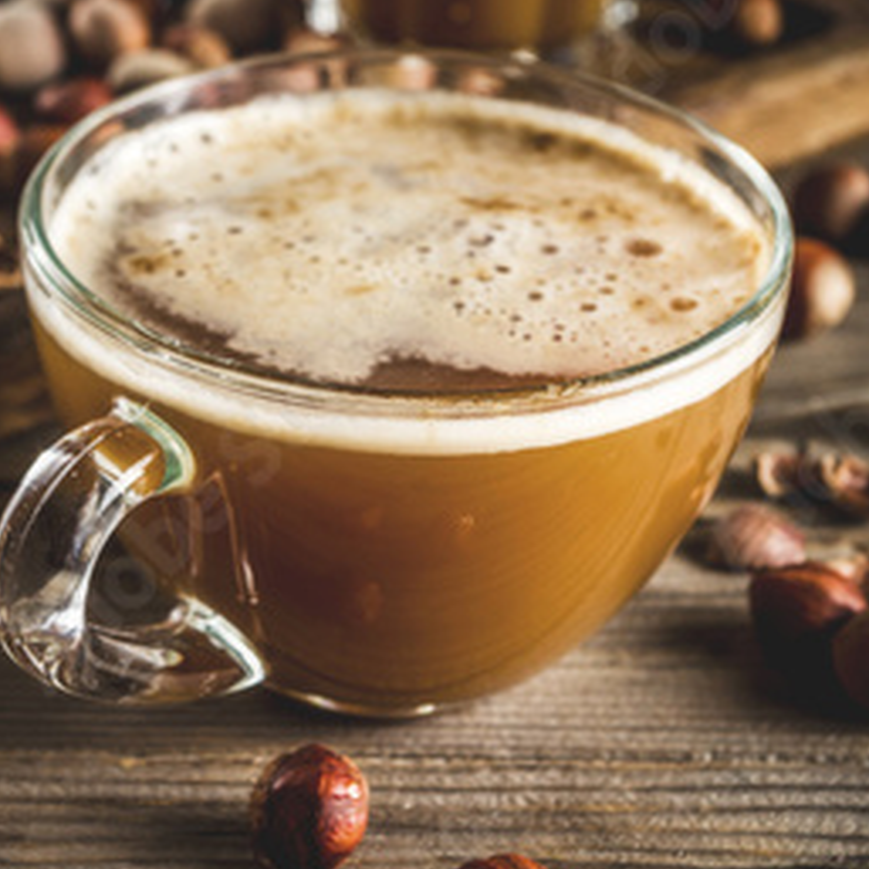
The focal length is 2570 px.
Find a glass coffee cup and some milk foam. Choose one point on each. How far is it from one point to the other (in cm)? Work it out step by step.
Glass coffee cup: at (373, 377), depth: about 33.2 cm
Milk foam: at (407, 255), depth: about 35.8 cm
Difference across the image: about 1.9 cm
Depth difference = 35.8 - 33.2 = 2.6 cm
Straight-line distance = sqrt(difference across the image^2 + depth difference^2) = sqrt(1.9^2 + 2.6^2) = 3.2 cm
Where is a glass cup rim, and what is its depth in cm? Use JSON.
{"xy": [366, 393], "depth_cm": 31.2}
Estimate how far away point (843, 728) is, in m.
0.370
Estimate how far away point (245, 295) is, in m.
0.350
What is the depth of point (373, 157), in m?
0.388
